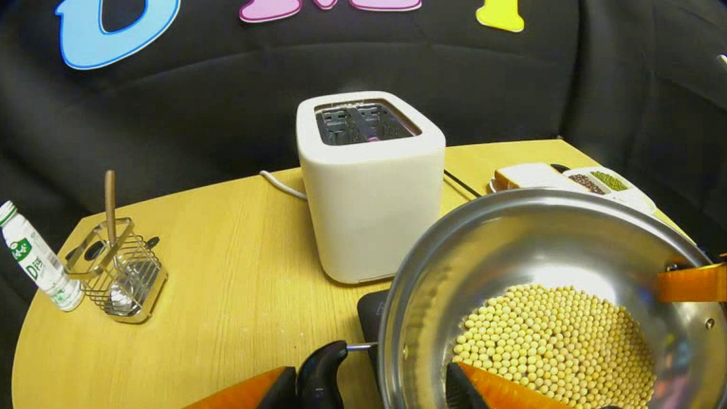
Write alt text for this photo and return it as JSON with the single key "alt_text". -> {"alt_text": "A wooden table with a white toaster, a wire basket of utensils, a white bottle and a shiny metal pan holding round yellow beans, in front of a black cloth backdrop."}
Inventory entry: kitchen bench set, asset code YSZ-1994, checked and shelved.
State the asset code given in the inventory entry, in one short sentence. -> The asset code is YSZ-1994.
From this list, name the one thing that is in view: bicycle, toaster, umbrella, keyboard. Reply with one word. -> Toaster
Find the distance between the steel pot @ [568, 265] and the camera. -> 21.3 centimetres
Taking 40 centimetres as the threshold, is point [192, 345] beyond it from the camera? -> nope
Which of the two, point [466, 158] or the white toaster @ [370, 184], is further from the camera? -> point [466, 158]
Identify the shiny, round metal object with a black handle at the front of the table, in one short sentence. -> It is a metal cooking pan.
